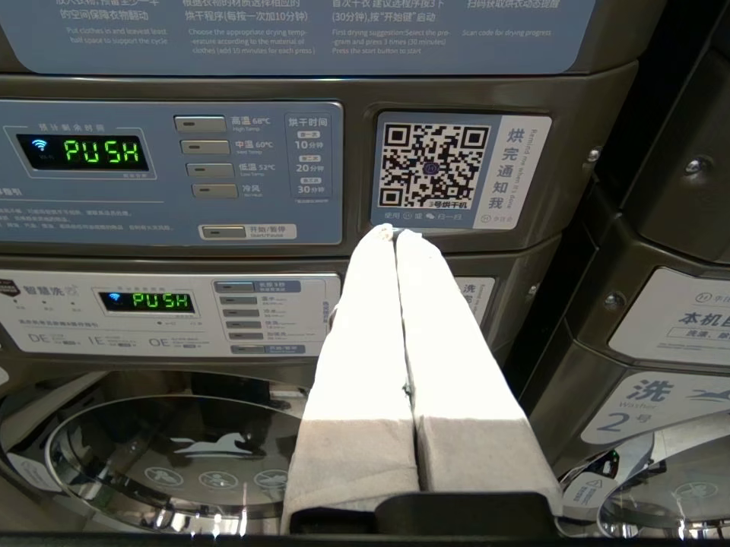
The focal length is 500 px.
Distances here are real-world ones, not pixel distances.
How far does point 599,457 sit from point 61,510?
0.803 meters

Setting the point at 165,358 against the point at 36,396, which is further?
the point at 36,396

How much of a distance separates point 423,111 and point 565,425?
17.05 inches

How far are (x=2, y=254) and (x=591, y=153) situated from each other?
1.344 feet

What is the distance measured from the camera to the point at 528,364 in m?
0.567

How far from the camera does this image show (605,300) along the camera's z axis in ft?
1.432

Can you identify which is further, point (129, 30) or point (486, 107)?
point (486, 107)

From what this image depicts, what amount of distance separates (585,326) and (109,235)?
0.405m

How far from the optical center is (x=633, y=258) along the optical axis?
40.0cm

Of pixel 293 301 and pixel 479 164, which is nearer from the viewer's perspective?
pixel 479 164

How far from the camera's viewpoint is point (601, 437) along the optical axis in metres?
0.570

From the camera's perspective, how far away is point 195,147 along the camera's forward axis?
0.282 meters

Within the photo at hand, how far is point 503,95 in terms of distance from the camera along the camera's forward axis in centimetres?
27.6

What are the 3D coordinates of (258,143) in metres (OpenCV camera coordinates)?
(-0.060, -0.074, 0.282)

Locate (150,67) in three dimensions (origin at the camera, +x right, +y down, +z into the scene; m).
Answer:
(-0.107, -0.104, 0.249)

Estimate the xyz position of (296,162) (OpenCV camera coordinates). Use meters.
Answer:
(-0.040, -0.065, 0.293)

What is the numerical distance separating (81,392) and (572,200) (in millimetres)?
505

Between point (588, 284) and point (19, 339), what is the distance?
0.499 m

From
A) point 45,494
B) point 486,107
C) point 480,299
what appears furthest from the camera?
point 45,494

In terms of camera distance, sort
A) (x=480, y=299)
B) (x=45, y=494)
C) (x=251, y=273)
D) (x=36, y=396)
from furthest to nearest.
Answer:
(x=45, y=494) → (x=36, y=396) → (x=480, y=299) → (x=251, y=273)

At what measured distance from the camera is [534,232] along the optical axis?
36.0 cm

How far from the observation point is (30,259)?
350mm

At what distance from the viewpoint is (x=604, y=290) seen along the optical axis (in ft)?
1.421
